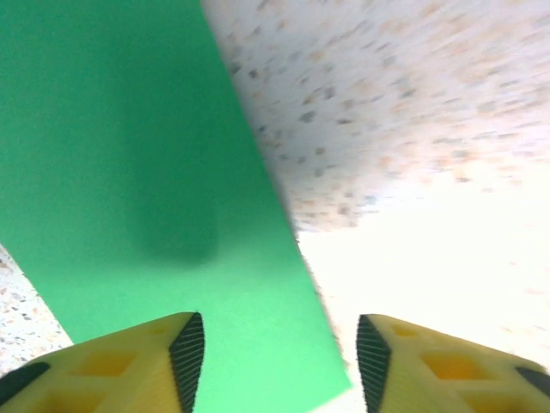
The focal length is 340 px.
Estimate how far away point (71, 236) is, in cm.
11.3
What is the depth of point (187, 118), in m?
0.105
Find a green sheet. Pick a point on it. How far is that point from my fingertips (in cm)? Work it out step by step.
Where the fingertips would meet: at (279, 329), depth ≈ 9.3 cm
Green sheet: at (142, 214), depth ≈ 11.4 cm
Forward = object depth - fingertip depth = 11.4 - 9.3 = 2.1 cm
Right of the fingertips ≈ -4.6 cm
Down from the fingertips ≈ -3.1 cm
Total distance = √(forward² + right² + down²) = √(2.1² + (-4.6)² + (-3.1)²) = 5.9 cm
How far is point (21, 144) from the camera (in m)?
0.100
